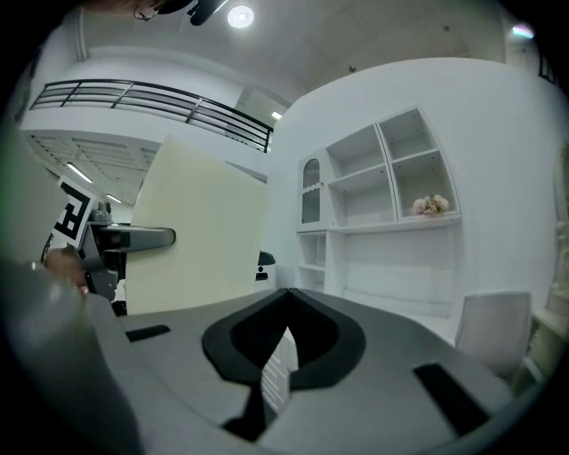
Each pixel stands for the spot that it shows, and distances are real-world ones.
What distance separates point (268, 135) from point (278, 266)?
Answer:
About 253.0 cm.
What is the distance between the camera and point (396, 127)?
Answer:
About 56.8 cm.
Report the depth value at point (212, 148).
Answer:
About 167.7 cm.
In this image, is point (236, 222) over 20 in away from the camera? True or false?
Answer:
False.
